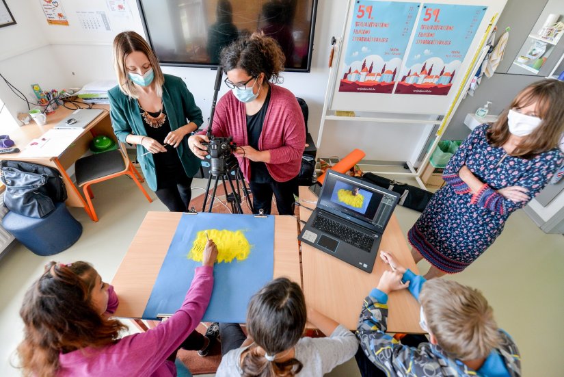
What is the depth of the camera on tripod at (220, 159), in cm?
123.9
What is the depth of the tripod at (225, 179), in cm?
130.1
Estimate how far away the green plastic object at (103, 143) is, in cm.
270.5
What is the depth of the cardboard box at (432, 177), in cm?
298.0
